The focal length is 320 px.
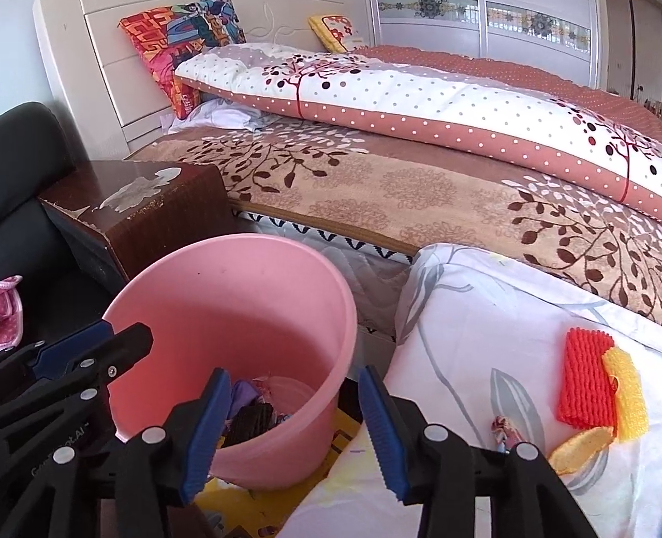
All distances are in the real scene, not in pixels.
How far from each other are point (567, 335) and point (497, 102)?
38.4 centimetres

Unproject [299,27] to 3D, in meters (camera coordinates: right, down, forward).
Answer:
(-0.109, -1.143, 1.177)

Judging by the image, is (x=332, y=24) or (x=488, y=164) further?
(x=332, y=24)

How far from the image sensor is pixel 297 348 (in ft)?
1.219

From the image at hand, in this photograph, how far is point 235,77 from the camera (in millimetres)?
587

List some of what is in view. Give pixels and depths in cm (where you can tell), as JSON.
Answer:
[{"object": "yellow foam net", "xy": [626, 393]}, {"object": "black foam net", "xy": [250, 422]}, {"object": "pink bucket", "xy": [227, 316], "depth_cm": 35.1}, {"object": "red foam net", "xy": [582, 378]}, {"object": "peel", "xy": [579, 448]}]

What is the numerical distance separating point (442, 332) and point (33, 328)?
0.704 meters

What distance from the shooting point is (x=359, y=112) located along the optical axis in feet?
1.705

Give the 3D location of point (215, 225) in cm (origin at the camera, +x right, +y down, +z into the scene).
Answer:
(-15.6, -6.1, 41.1)

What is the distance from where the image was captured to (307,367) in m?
0.384

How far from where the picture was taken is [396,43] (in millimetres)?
2018

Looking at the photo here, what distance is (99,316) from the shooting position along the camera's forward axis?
0.446 m

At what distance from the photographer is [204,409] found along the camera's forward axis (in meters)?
0.082

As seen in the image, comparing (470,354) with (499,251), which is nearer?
(470,354)

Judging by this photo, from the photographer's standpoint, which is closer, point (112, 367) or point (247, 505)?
point (112, 367)

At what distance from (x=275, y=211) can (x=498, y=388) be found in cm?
34.1

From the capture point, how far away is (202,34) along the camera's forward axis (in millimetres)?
685

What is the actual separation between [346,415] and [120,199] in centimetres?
41.6
